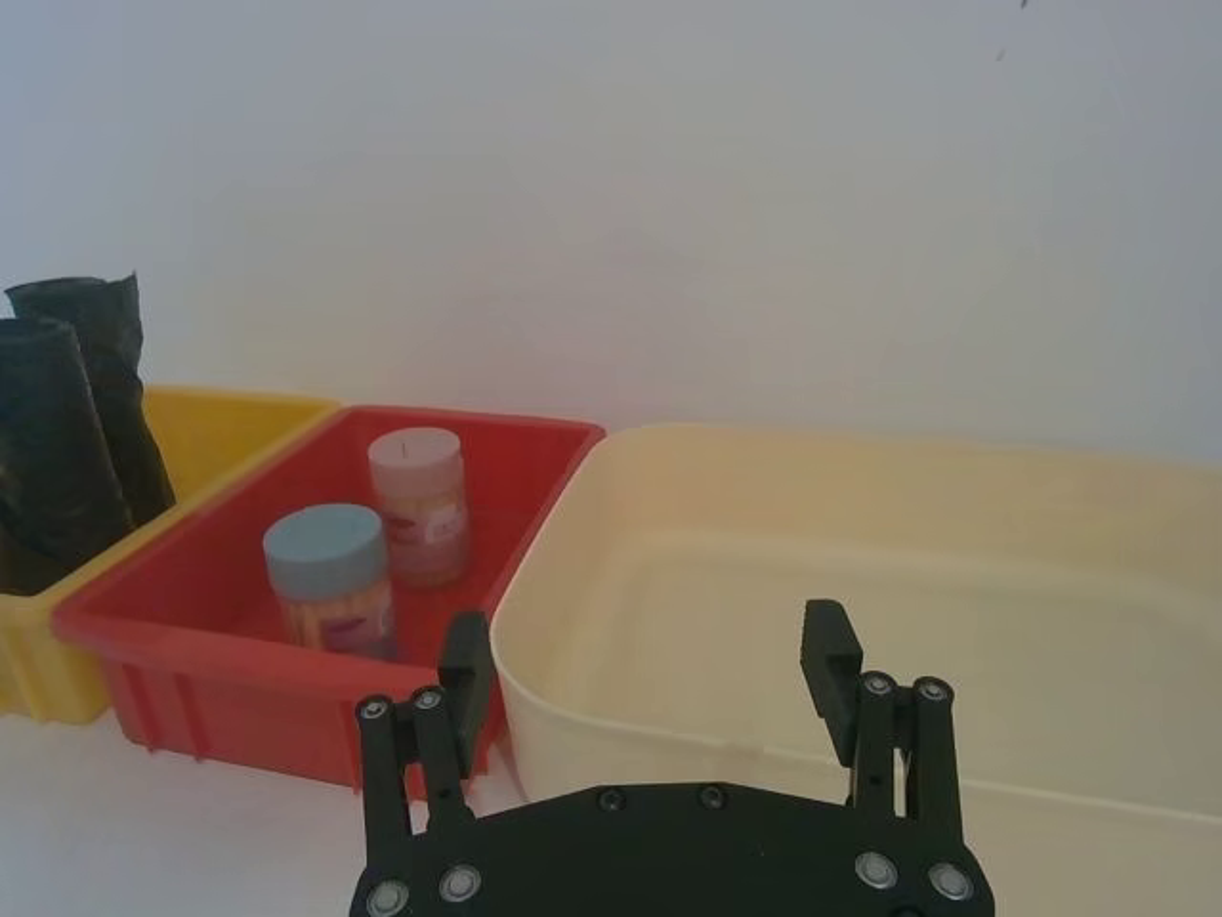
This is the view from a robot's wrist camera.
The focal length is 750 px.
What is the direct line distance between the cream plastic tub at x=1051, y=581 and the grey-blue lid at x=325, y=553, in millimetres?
388
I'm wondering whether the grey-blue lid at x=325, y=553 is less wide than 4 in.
Yes.
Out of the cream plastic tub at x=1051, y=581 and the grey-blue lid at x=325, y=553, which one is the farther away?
cream plastic tub
